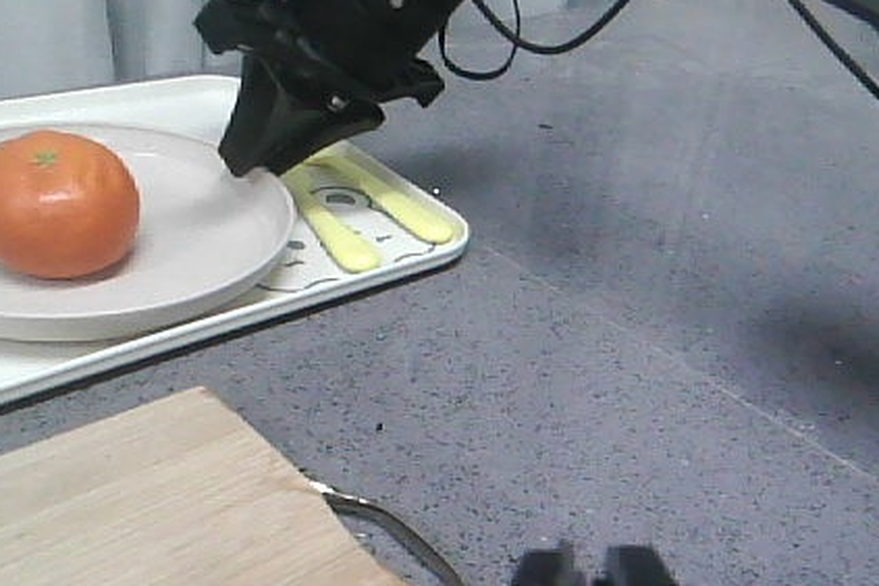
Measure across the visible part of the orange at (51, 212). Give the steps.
Actual span ≈ 6.7 cm
Edges: (51, 131), (51, 277)
Span in pixels = 277 - 131 = 146 px
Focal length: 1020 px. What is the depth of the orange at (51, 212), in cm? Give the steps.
Distance from the camera = focal length * actual span / span in pixels = 1020 * 6.7 / 146 = 46.8 cm
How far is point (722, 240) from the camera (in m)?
0.651
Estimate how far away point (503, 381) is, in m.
0.488
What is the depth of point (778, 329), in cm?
57.0
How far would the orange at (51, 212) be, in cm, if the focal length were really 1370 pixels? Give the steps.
Distance from the camera = focal length * actual span / span in pixels = 1370 * 6.7 / 146 = 62.9 cm
